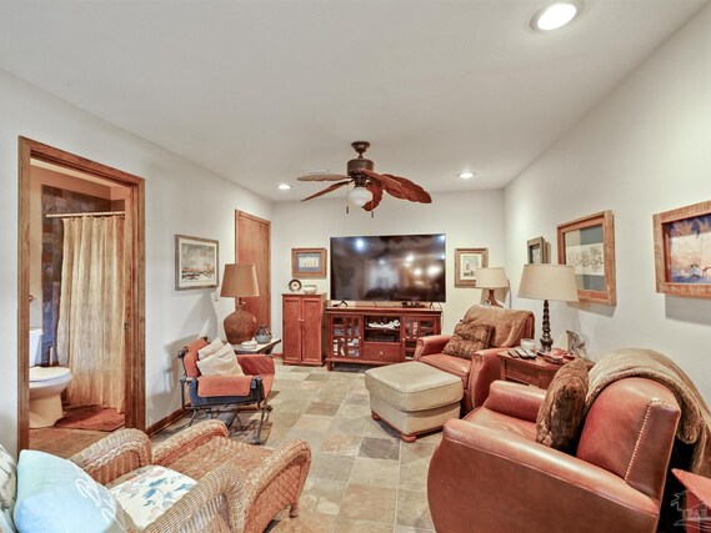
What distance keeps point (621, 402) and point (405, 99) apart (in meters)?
1.88

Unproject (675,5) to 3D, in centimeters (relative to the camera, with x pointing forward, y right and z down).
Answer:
(145, 129, -106)

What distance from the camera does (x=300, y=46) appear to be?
1614 millimetres

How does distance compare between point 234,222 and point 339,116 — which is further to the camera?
point 234,222

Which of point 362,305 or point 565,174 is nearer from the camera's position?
point 565,174

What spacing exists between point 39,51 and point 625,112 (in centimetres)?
309

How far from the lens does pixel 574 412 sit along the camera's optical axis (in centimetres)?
145

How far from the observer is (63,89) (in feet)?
6.28

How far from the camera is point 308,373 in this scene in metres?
4.41

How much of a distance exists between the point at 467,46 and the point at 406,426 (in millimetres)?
2498

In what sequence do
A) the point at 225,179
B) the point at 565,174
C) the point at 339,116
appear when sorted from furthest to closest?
the point at 225,179 → the point at 565,174 → the point at 339,116

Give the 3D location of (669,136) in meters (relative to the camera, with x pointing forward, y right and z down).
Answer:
(1.66, 1.46, -0.61)

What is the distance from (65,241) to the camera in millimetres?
3303

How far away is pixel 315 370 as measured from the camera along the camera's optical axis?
4.58 meters

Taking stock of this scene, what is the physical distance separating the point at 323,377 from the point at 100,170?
3.15 metres

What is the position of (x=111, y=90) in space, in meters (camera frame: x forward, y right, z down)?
(1.95, -1.43, -1.03)

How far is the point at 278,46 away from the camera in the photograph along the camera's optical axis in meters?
1.61

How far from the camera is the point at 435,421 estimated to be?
2.78 meters

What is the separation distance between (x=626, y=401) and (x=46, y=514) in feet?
5.93

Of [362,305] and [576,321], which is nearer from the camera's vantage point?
[576,321]

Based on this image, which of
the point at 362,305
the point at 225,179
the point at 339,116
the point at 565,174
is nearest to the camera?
the point at 339,116

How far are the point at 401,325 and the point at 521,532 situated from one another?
123 inches

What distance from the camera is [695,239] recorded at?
4.94 feet
